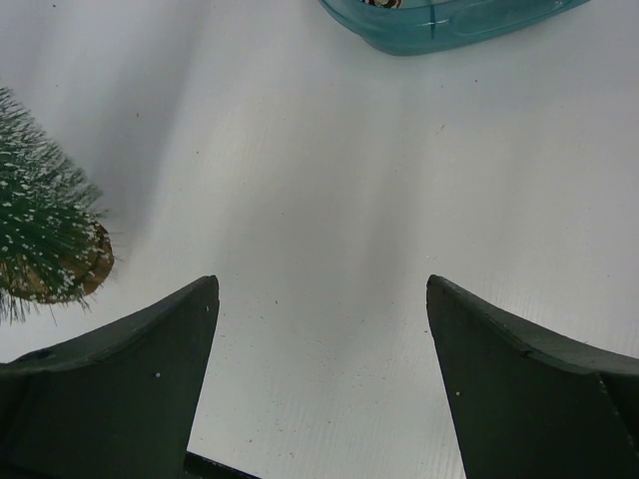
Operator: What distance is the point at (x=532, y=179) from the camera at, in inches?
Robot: 12.0 inches
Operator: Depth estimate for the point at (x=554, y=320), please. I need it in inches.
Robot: 11.3 inches
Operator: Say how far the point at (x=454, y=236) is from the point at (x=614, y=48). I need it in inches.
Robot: 7.7 inches
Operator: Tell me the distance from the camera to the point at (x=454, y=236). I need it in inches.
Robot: 12.3 inches
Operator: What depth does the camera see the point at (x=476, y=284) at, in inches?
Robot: 12.0 inches
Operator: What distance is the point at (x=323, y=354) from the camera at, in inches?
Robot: 12.7 inches
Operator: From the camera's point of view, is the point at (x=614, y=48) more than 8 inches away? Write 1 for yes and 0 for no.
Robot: 1
